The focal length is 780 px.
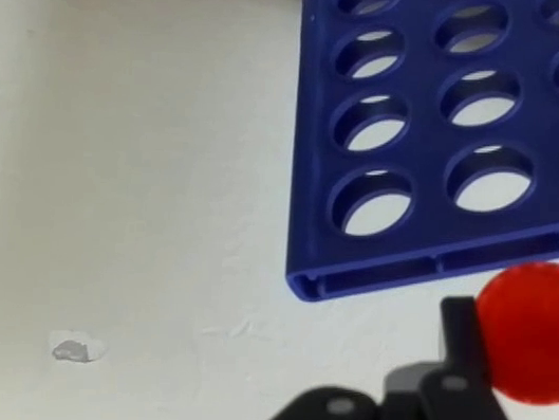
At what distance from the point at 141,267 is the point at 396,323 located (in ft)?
0.38

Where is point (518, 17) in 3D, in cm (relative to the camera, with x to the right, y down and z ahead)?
(7.6, -6.2, 24.2)

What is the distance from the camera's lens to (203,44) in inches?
16.95

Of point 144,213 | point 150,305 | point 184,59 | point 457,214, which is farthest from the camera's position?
point 184,59

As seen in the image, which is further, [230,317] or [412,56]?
[230,317]

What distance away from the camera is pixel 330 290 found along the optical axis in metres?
0.22

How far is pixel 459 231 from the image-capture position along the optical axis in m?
0.20

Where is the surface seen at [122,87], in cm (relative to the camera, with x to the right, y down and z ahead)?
(-7.4, -5.9, 39.9)

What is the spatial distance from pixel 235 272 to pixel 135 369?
63 millimetres

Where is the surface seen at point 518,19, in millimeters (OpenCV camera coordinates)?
(76, -61, 241)

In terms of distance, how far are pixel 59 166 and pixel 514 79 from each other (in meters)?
0.21

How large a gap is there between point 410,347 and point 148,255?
124 mm

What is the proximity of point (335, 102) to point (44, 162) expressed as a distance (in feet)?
0.54

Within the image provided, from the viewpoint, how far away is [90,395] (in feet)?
1.01

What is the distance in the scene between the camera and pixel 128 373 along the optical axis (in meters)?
0.32

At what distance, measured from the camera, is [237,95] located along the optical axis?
1.365ft

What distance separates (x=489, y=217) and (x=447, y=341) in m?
0.07

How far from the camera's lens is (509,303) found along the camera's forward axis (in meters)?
0.16

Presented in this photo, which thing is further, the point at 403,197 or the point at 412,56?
the point at 412,56

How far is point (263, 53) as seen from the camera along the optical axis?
43.7cm

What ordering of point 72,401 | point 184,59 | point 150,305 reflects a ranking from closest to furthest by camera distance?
1. point 72,401
2. point 150,305
3. point 184,59

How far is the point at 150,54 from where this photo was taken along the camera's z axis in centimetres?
41.7

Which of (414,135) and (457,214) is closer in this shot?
(457,214)
